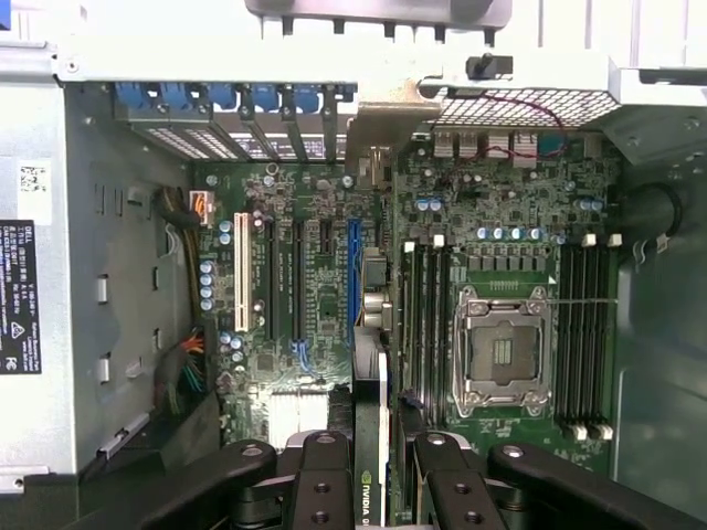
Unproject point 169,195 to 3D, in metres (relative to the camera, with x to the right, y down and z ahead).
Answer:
(-0.112, -0.045, 0.264)

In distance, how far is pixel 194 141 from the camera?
0.841 ft

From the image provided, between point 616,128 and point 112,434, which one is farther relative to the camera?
point 616,128

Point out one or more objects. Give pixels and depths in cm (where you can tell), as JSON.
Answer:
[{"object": "empty CPU socket", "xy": [502, 352], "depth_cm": 33.4}, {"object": "gpu", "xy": [371, 399]}, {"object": "motherboard", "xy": [309, 220], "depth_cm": 32.4}]

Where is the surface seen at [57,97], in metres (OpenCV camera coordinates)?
(-0.118, -0.069, 0.173)

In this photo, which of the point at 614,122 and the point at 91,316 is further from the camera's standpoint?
the point at 614,122

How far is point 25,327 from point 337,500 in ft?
0.543

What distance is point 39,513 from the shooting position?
0.598ft

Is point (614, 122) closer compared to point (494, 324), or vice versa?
point (614, 122)

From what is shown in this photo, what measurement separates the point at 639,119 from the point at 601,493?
23.4 cm

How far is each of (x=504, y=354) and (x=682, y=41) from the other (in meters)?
0.293

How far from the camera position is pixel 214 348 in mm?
318

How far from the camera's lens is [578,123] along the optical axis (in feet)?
0.911

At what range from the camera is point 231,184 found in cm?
32.1

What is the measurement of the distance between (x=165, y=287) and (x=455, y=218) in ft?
0.691

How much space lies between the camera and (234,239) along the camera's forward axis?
0.318m

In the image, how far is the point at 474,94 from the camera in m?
0.191

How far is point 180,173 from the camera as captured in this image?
0.990ft
